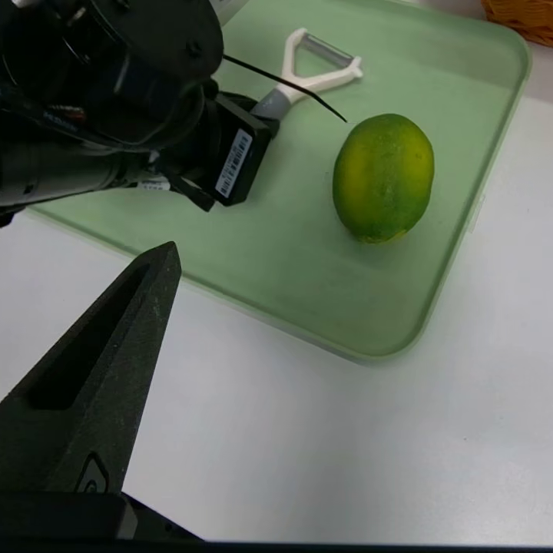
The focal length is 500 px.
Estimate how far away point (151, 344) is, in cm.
10.3
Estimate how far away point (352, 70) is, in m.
0.38
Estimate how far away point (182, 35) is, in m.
0.20
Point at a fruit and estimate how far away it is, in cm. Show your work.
Pixel: (383, 177)
Endpoints: (383, 114), (383, 242)
Span in the image = 242 - 114 = 128 px
True span ≈ 8.0 cm
Depth = focal length · true span / span in the image = 500 · 8.0 / 128 = 31.2 cm
